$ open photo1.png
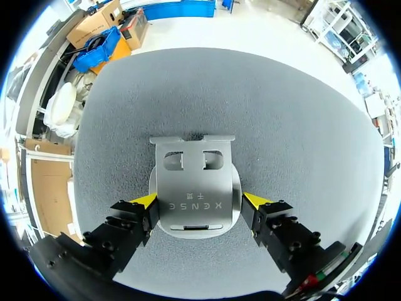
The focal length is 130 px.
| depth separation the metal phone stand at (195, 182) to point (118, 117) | 2.1cm |
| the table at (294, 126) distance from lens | 12.1cm |
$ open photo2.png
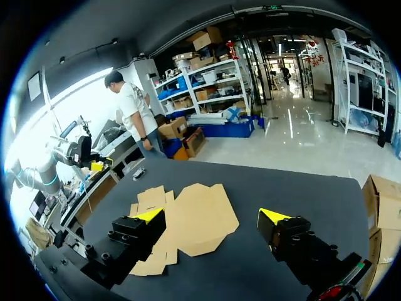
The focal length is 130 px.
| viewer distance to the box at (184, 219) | 37.4cm |
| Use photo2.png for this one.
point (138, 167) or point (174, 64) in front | point (138, 167) |
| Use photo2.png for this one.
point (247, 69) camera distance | 210.0cm |
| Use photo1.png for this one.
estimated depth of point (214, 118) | 11.9cm |
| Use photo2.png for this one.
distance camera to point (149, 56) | 263.8cm |
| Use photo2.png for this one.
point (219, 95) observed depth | 253.3cm |
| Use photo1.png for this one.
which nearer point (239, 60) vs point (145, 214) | point (145, 214) |
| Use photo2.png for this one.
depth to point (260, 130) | 237.6cm |
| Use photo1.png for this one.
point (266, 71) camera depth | 12.8cm |
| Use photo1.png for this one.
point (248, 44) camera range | 103.7cm |
